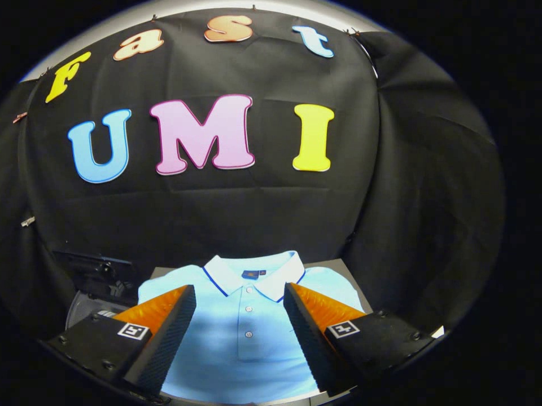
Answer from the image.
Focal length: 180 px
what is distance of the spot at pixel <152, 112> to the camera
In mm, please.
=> 469 mm
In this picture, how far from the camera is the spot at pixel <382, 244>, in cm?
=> 70.9 cm
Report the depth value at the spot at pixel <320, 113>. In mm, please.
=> 626 mm
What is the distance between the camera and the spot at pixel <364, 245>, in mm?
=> 807 mm
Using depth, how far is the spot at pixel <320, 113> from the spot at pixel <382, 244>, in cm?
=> 67.8 cm
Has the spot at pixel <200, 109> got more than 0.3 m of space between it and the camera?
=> yes
